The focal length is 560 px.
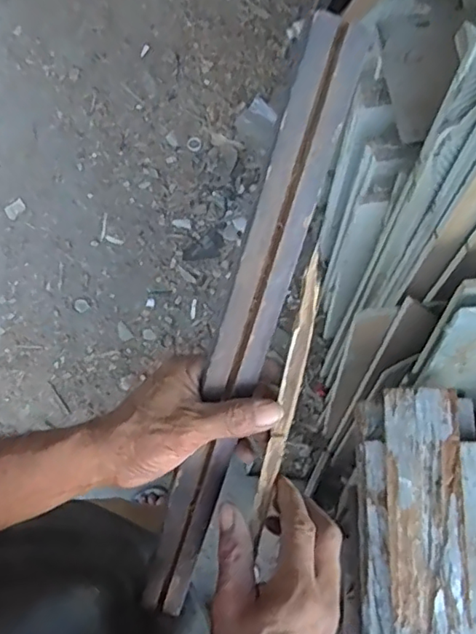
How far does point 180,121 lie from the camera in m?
1.597

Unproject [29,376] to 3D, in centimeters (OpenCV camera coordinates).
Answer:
(-52.0, 14.9, 137.2)

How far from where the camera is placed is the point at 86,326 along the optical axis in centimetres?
142.7

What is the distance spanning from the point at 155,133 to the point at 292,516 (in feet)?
4.569

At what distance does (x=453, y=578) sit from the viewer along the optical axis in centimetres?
66.2

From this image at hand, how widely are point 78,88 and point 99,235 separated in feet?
1.504

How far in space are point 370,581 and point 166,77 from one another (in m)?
1.419

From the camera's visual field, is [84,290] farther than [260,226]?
Yes

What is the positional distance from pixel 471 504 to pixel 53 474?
55.8 centimetres

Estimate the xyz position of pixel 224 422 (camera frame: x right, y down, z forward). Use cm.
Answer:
(-0.9, 7.1, 37.4)

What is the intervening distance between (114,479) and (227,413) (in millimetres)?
93

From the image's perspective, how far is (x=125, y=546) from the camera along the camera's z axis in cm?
53.5

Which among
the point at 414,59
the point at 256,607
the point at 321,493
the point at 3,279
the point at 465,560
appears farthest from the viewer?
the point at 3,279

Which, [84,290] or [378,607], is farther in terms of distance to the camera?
[84,290]

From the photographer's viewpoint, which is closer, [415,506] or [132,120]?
[415,506]

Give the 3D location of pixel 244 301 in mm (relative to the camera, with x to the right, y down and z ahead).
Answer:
(4, -10, 382)

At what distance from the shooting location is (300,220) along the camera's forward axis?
367 millimetres

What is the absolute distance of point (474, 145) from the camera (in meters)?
0.671

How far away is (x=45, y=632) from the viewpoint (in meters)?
0.300

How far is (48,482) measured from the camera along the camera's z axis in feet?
1.225

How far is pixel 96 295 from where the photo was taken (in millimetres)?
1442

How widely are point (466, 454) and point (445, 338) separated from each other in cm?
15.6

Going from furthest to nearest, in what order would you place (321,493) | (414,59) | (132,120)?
1. (132,120)
2. (321,493)
3. (414,59)
